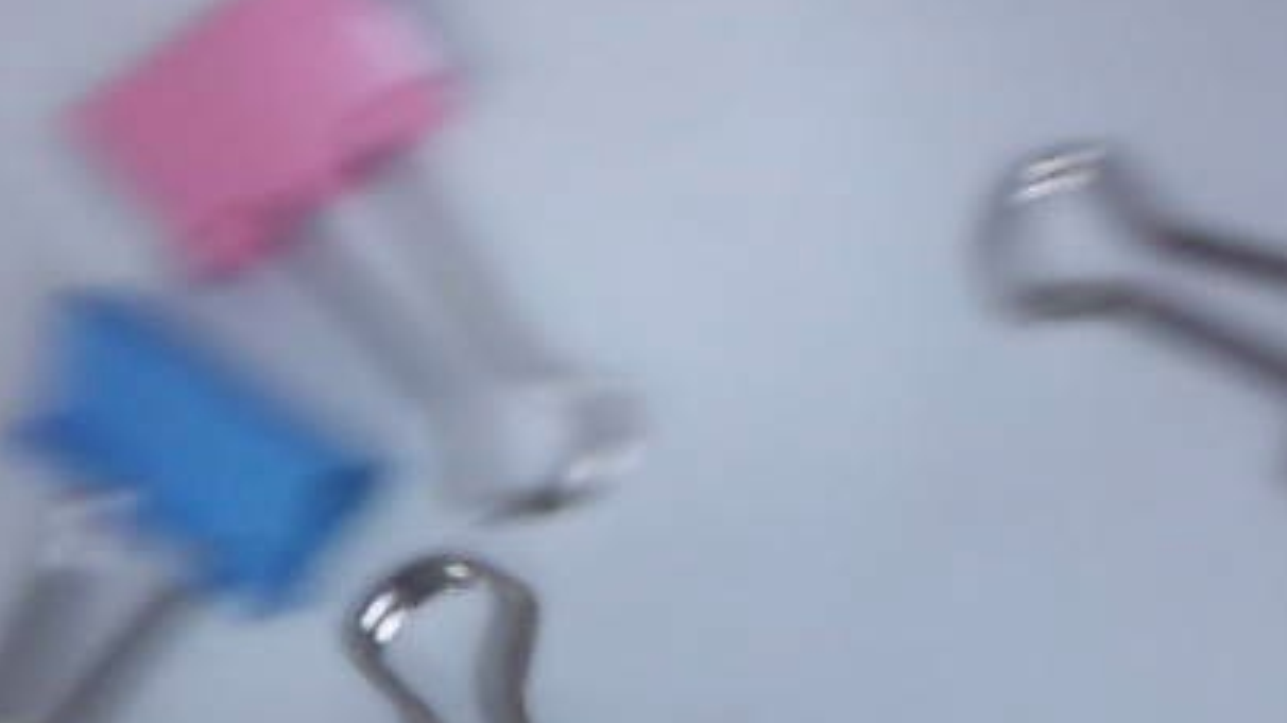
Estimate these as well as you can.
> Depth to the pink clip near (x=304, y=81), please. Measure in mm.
The pink clip near (x=304, y=81) sits about 117 millimeters away.
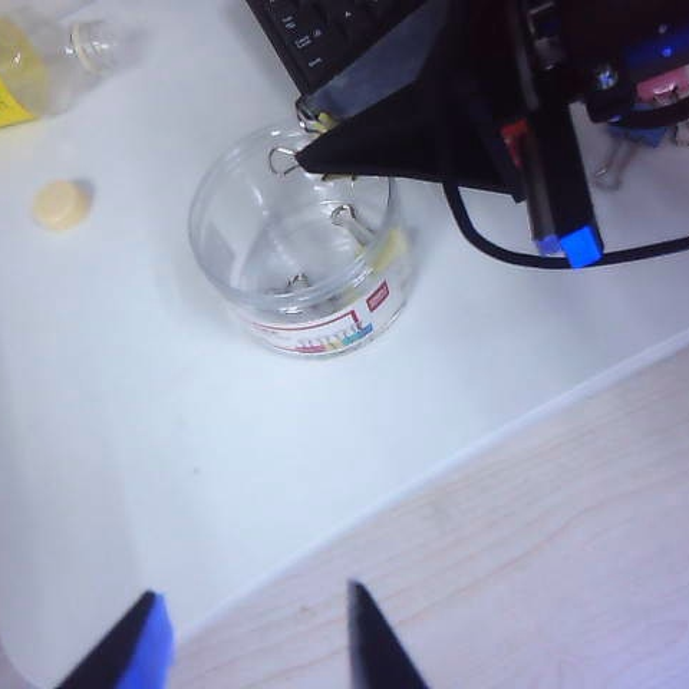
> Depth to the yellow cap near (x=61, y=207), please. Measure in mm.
The yellow cap near (x=61, y=207) sits about 415 millimeters away.
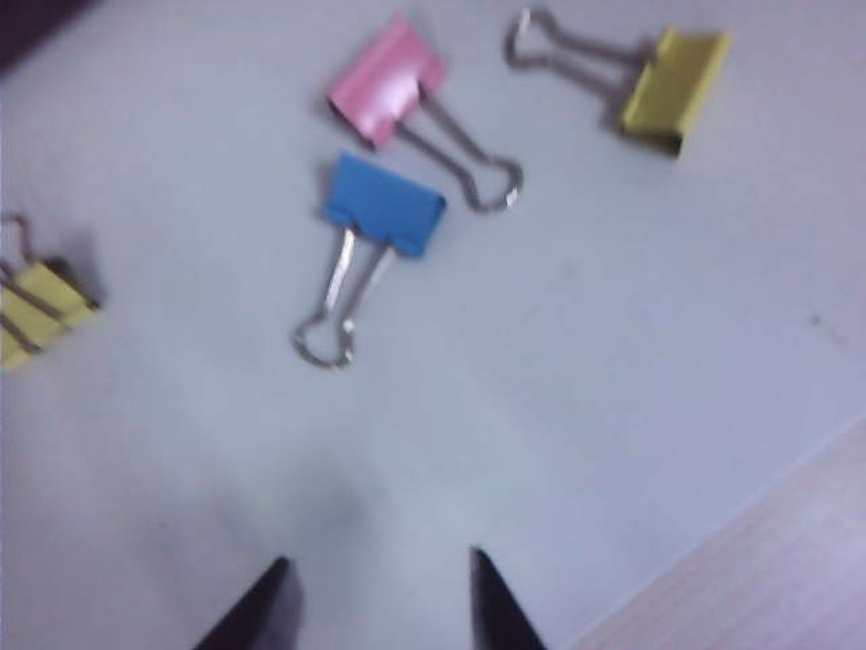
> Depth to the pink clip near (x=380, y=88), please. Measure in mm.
The pink clip near (x=380, y=88) sits about 144 millimeters away.
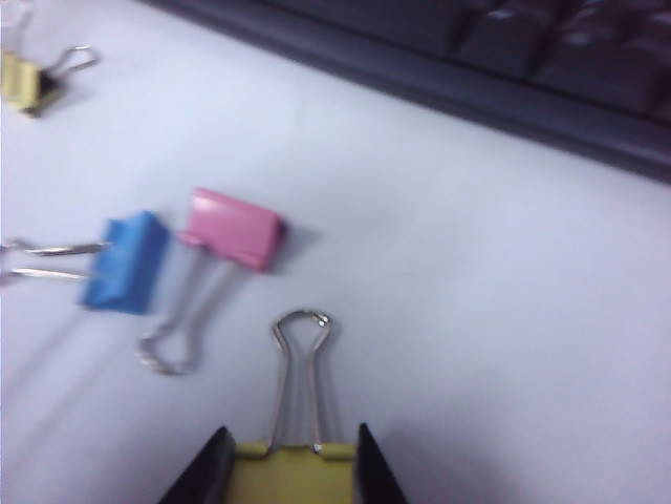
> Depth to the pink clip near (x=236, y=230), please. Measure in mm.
The pink clip near (x=236, y=230) sits about 127 millimeters away.
